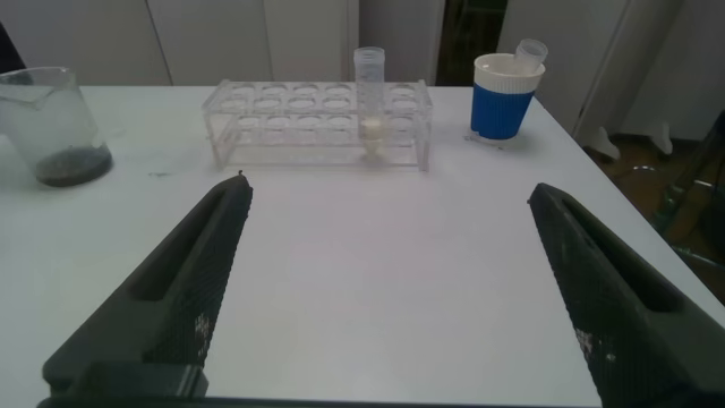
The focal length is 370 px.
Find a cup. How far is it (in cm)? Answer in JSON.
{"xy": [504, 86], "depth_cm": 40.5}
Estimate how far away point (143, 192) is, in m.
0.385
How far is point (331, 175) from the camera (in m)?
0.406
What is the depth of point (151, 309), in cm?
7.4
